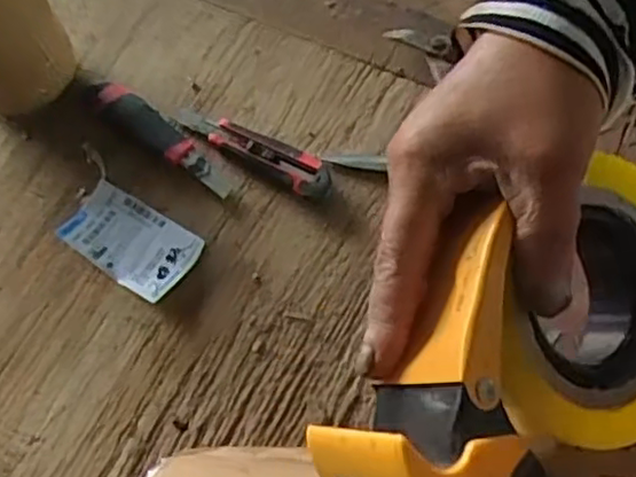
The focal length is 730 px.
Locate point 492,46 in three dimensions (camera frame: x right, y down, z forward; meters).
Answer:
(0.064, -0.070, 0.268)

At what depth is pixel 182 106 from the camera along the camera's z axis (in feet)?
2.383

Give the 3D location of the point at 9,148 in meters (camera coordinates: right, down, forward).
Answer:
(-0.305, -0.089, 0.714)

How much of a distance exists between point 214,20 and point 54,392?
1.330ft

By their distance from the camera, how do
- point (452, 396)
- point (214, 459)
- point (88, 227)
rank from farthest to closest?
point (88, 227) > point (214, 459) > point (452, 396)

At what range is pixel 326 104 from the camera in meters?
0.727

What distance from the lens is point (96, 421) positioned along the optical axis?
62.0 centimetres

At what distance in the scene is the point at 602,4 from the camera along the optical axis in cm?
26.4

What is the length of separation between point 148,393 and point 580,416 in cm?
43.0

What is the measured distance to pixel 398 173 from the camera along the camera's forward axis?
10.89 inches

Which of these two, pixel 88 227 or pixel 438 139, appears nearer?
pixel 438 139

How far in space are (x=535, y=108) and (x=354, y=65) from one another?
51.1 centimetres

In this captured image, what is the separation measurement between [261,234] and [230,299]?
0.221 feet

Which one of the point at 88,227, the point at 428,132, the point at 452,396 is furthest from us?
the point at 88,227

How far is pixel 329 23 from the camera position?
0.755 meters

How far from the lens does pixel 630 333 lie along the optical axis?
11.96 inches

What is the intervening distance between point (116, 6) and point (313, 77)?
9.04 inches

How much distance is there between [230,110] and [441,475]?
0.554 meters

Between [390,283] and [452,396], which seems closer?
[452,396]

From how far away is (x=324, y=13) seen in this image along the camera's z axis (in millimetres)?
759

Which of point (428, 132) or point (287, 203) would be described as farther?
point (287, 203)

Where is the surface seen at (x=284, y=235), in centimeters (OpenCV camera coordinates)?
(-3.1, -0.3, 67.4)

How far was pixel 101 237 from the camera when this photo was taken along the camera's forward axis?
677mm
